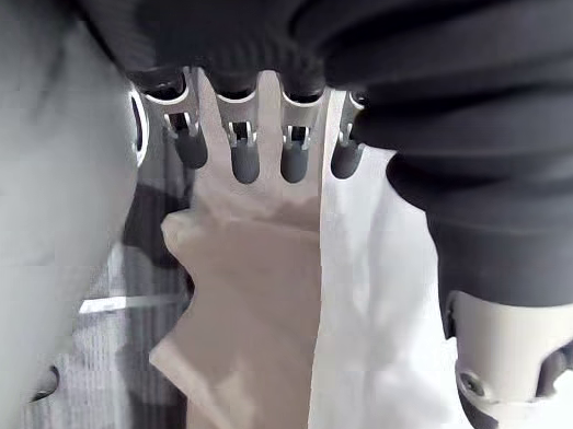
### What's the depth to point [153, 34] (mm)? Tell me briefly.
76mm or so.

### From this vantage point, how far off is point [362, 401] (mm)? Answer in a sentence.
It's about 228mm away.

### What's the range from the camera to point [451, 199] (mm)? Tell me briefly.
Somewhere near 57mm.

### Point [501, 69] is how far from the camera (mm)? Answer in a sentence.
It's about 43mm away.

